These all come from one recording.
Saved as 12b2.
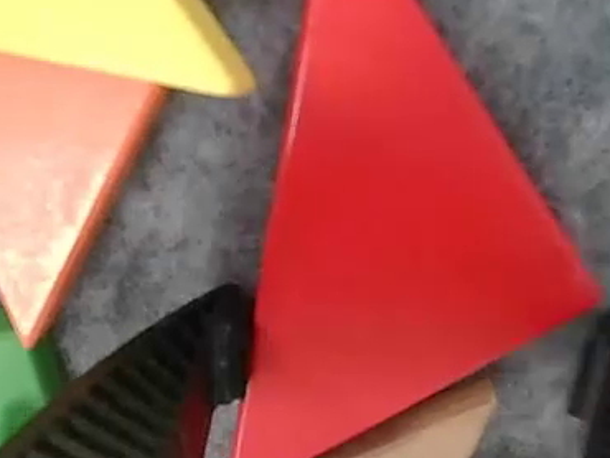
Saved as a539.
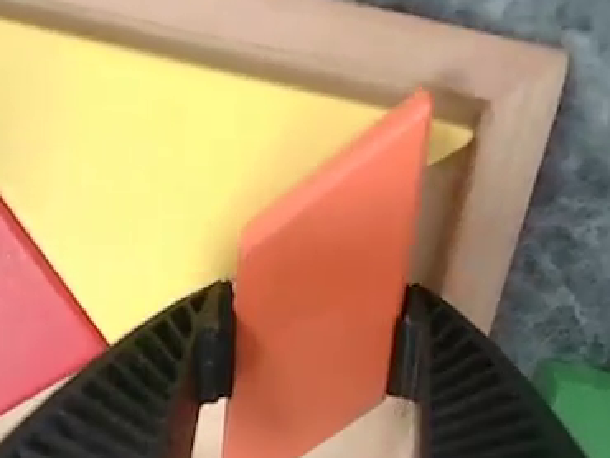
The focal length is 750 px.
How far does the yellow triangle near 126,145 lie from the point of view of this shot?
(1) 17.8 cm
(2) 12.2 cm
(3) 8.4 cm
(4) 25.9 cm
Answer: (2)
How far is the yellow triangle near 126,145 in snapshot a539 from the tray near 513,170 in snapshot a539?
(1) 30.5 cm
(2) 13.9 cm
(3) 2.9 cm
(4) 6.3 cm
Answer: (4)
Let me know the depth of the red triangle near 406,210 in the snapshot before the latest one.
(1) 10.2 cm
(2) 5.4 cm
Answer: (1)
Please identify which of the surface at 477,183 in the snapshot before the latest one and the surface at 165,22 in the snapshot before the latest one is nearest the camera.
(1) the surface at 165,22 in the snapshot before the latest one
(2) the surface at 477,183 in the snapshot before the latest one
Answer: (1)
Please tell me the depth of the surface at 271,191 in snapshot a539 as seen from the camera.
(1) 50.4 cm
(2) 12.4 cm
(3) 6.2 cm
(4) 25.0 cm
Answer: (2)
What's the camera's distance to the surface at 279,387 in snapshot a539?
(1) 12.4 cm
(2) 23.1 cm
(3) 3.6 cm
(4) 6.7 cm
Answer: (1)
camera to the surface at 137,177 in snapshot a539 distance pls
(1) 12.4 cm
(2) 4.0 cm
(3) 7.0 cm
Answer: (1)
